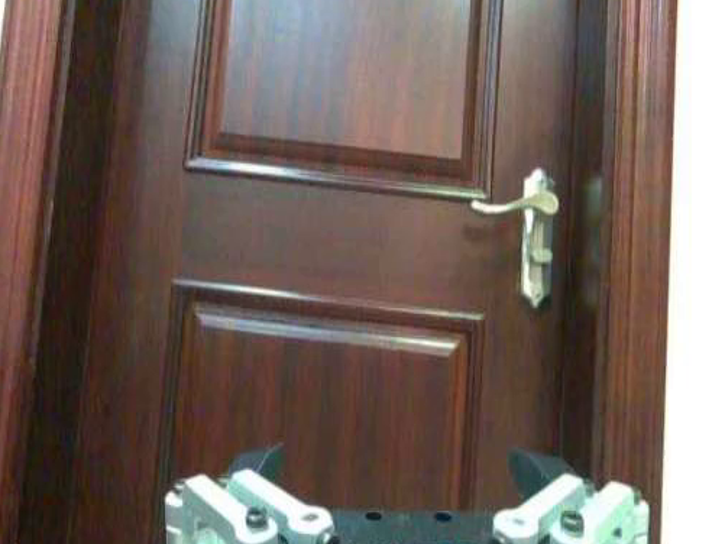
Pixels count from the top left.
Say which is more distant from the camera: the spot at (136, 116) or the spot at (601, 272). The spot at (136, 116) lies farther out.
Say how far the spot at (400, 222) is from the spot at (136, 116). Close to 39.5 centimetres.
How far is the spot at (3, 138) away from the spot at (62, 93)? That's roughly 7.7 centimetres.
camera to the spot at (549, 123) distance pls It's roughly 67.7 centimetres from the lens.
